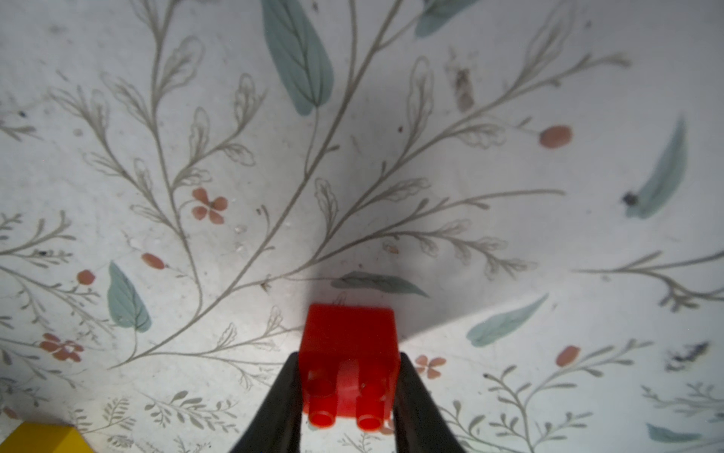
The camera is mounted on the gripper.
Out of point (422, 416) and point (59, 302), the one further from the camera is point (59, 302).
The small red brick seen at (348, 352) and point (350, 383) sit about 12 mm from each other.
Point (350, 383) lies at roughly 85 mm from the camera.
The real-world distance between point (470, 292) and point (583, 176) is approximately 46 mm.
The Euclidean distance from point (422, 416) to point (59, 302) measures 144 mm.
